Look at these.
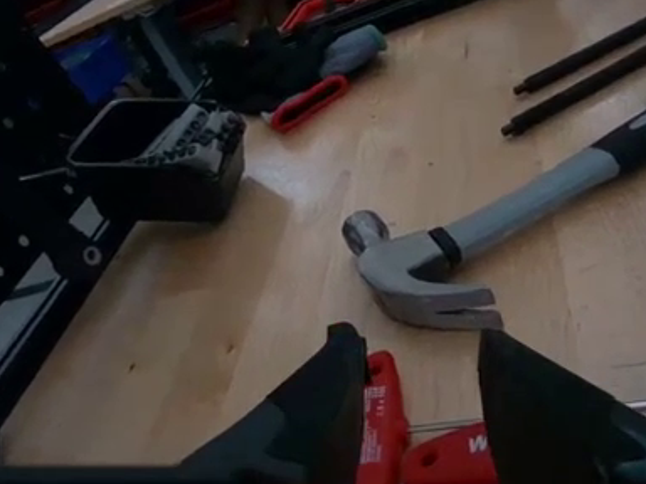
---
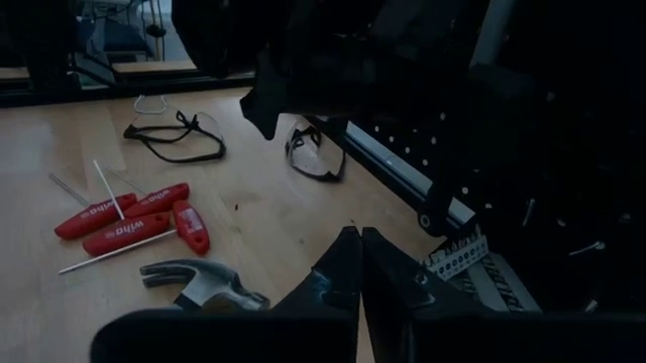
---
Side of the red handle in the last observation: left.
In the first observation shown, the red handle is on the right.
